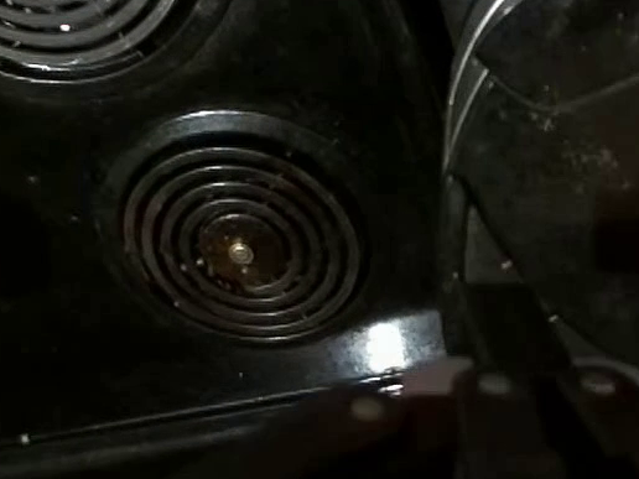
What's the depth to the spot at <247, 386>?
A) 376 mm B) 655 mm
B
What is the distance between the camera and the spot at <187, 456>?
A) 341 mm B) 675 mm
B
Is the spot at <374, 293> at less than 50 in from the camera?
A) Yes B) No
A
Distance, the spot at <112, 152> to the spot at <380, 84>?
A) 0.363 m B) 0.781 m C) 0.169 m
C
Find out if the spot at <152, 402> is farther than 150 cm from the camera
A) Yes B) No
B
